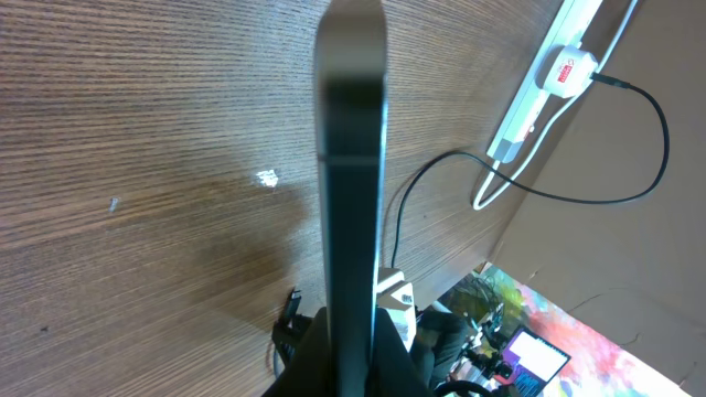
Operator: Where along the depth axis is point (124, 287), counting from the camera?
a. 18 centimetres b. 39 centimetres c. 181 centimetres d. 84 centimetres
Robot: a.
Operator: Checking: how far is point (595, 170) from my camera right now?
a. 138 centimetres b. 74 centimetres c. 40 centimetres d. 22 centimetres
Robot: b.
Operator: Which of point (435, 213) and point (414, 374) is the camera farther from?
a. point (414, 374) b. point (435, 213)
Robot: b.
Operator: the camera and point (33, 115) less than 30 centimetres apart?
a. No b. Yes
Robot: b.
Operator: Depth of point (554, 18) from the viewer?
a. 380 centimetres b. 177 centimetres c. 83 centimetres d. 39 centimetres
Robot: d.
